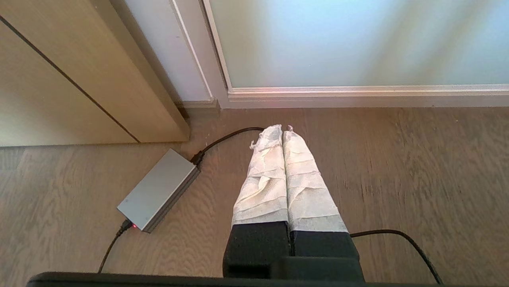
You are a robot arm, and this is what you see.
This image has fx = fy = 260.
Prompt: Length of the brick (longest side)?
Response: About 213 mm.

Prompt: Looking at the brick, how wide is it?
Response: About 110 mm.

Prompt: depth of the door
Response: About 613 mm.

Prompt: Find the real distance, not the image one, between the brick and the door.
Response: About 612 mm.

